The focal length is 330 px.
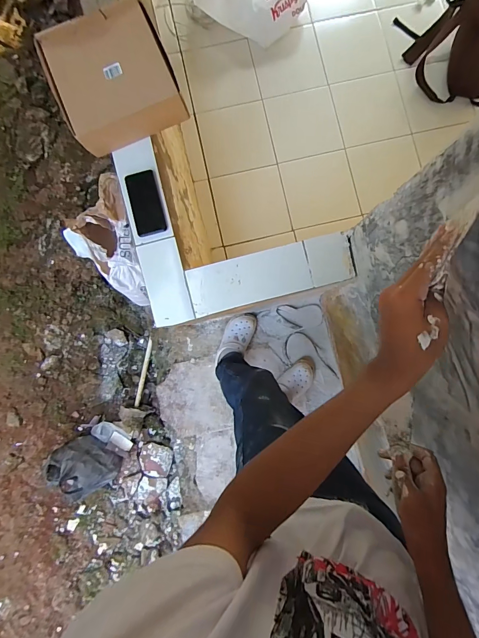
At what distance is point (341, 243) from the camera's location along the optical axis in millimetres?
784

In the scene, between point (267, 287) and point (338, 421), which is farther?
point (267, 287)

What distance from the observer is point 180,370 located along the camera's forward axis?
1.45 metres

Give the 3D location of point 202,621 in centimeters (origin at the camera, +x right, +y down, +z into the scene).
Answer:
(-2.4, 21.3, 26.1)

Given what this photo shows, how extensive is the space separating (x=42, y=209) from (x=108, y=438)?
1079 mm

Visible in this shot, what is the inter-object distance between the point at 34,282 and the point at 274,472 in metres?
1.59

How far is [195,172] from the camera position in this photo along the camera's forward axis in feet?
4.54

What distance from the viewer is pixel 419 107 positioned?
1.29 m

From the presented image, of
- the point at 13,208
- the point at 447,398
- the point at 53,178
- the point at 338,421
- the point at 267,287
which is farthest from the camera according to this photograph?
the point at 13,208

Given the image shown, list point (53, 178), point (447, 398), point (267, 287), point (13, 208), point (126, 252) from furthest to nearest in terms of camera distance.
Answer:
point (13, 208), point (53, 178), point (126, 252), point (267, 287), point (447, 398)

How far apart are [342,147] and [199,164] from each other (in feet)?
2.06

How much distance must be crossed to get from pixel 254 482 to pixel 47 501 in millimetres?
1735

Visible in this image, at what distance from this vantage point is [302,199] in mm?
1373

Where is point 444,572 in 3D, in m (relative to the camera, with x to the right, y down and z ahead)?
(0.258, 0.312, 0.423)

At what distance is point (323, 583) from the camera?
0.34m

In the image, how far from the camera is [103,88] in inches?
32.89

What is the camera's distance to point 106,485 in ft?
5.33

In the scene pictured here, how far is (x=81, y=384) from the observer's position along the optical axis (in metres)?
1.63

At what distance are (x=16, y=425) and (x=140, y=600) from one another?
5.724 ft

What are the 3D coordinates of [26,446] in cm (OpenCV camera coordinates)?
(-98.7, 58.3, 171.6)

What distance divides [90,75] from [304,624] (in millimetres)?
1083

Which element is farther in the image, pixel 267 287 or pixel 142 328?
pixel 142 328

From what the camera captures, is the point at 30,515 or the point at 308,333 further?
the point at 30,515
